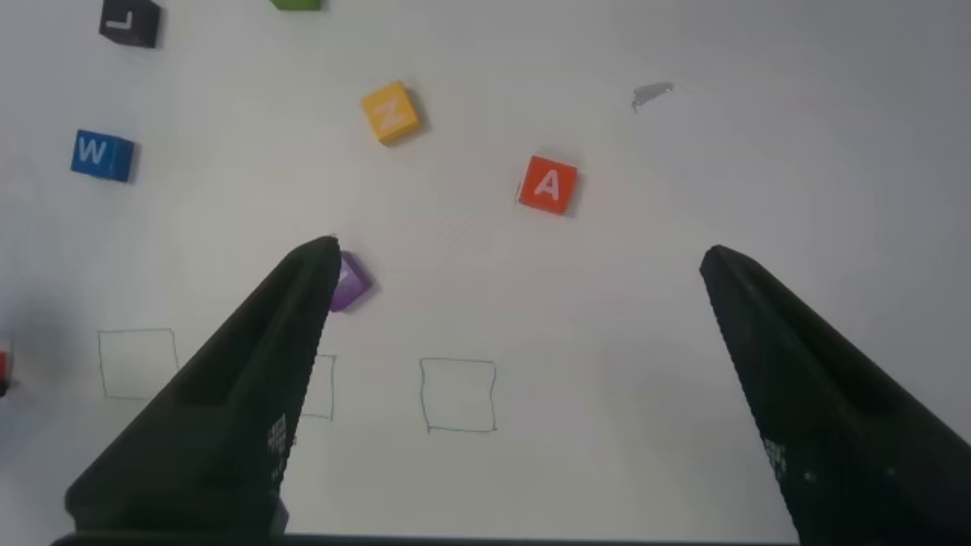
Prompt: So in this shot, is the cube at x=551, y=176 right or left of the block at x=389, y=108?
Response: right

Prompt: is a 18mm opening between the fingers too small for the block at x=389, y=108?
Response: Yes.

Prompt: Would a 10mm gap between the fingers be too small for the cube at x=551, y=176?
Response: Yes.

